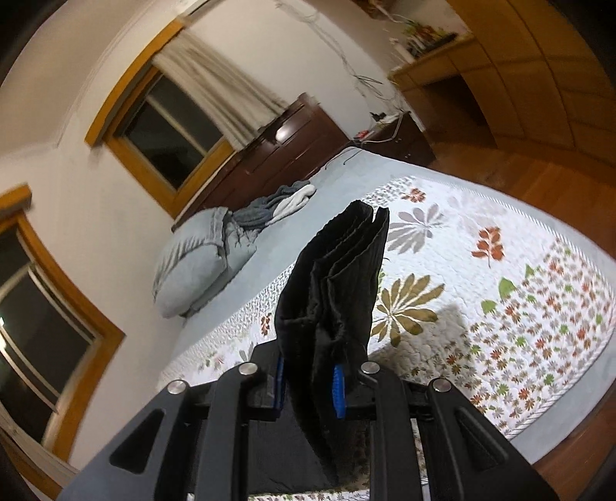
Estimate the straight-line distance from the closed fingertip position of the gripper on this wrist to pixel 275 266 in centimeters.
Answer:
92.3

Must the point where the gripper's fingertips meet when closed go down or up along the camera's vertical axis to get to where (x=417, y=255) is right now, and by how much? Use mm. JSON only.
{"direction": "up", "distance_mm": 53}

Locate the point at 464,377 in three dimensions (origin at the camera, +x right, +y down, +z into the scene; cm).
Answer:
(19.9, 14.2, 22.1)

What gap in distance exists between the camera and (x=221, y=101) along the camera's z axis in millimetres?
1538

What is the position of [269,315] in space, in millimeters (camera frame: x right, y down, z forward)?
(-123, 176, 779)

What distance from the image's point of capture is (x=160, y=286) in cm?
141.8

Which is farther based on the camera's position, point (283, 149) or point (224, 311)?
point (283, 149)

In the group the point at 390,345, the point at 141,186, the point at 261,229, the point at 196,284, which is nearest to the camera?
the point at 390,345

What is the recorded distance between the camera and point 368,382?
0.240ft

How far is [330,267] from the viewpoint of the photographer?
10.8 centimetres

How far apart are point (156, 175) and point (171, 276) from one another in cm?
142.4

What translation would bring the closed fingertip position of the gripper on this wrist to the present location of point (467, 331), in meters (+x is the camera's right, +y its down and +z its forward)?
(0.220, 0.056, 0.130)

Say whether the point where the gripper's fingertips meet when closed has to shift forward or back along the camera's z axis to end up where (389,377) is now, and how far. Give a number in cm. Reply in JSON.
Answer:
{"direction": "back", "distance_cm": 5.8}

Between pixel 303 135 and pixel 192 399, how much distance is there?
2047 mm

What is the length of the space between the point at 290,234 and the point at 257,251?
328 mm

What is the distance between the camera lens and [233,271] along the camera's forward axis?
1406 millimetres

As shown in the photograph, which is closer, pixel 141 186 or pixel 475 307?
pixel 475 307

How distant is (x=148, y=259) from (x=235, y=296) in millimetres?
1757

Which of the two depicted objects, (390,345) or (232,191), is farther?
(232,191)

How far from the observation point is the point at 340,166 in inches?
57.00

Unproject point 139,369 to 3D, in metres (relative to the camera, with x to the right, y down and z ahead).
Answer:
(-1.375, 0.878, 1.457)

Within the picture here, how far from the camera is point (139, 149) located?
191.8 centimetres

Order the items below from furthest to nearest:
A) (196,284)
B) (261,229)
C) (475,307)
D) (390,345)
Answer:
(261,229), (196,284), (390,345), (475,307)

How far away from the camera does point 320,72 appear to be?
1611 mm

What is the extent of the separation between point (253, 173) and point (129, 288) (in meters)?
1.62

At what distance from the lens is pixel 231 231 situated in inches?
61.67

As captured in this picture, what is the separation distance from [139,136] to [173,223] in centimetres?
113.7
